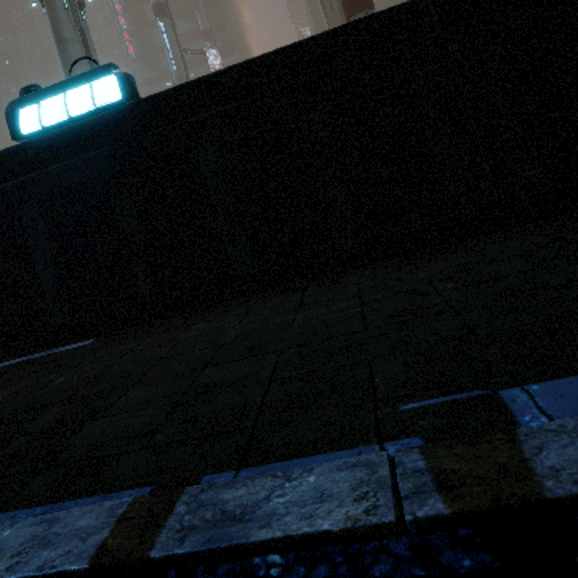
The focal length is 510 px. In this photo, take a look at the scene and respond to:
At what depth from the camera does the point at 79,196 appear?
446 cm

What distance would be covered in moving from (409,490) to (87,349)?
3.59 metres

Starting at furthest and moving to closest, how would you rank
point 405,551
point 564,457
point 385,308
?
point 385,308 > point 564,457 > point 405,551

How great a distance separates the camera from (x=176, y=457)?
5.74 ft

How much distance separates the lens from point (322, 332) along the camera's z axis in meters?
2.76

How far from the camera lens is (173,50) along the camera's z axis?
31.5 metres

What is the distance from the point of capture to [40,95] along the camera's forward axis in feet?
14.6

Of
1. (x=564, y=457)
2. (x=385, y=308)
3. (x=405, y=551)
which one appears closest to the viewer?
(x=405, y=551)

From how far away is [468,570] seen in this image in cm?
104

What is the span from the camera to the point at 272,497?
1.33m

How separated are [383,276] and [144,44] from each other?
200 ft

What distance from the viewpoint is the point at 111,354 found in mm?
3750

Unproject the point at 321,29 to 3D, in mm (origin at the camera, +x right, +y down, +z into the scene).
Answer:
(3536, -28831, 53766)

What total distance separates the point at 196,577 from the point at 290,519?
0.77 feet

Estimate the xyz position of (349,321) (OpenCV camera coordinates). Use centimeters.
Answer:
(31, 15, 283)

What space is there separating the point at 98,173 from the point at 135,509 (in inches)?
143

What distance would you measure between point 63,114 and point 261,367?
3.42 metres

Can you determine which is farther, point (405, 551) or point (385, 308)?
point (385, 308)

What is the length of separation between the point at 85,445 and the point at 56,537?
27.3 inches

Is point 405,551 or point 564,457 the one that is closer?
point 405,551

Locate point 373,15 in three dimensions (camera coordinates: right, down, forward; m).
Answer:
(0.70, -2.28, 4.05)

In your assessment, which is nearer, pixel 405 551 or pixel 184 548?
pixel 405 551

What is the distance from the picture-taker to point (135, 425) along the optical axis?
2150 millimetres
